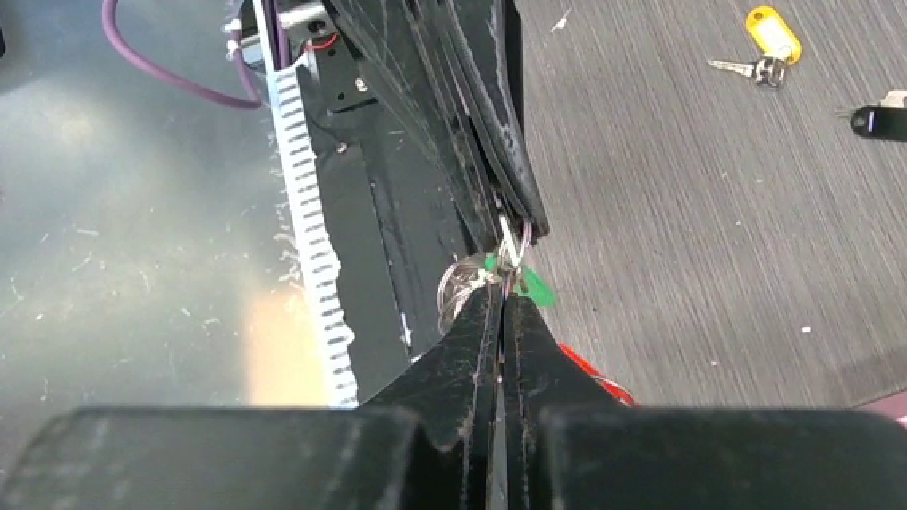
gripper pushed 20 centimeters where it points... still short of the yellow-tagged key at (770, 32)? yes
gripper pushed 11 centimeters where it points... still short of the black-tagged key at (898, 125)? yes
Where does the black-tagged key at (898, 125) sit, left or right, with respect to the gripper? right
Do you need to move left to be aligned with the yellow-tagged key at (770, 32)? no
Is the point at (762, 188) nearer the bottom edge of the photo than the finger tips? no
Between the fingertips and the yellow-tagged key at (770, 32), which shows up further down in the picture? the fingertips
